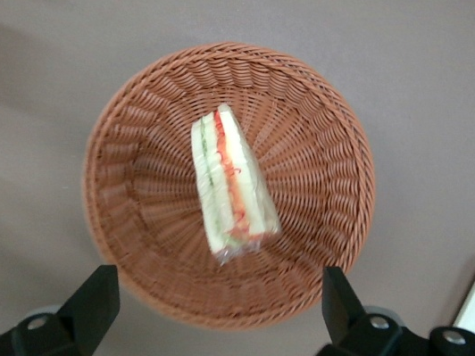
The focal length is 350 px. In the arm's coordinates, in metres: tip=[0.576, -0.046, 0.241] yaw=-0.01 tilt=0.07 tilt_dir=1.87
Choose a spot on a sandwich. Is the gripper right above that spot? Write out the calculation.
Sandwich: pixel (229, 178)
Going straight down, the gripper lands at: (236, 211)
Offset right in the picture ≈ -0.006 m
Offset up in the picture ≈ 0.024 m
Picture right, in the arm's axes = (cos(yaw), sin(yaw)) = (cos(-0.01), sin(-0.01)) = (1.000, -0.010)
Picture up, in the arm's axes = (-sin(yaw), cos(yaw)) = (0.010, 1.000)
Move = offset right × picture right + offset up × picture up = -0.006 × (1.000, -0.010) + 0.024 × (0.010, 1.000) = (-0.006, 0.024) m
Target = tip + move = (0.576, -0.046) + (-0.006, 0.024) = (0.570, -0.022) m
Distance to move = √((-0.006)² + 0.024²) = 0.025 m
Lined up (within 0.02 m)? 0.025 ≥ 0.02, so no
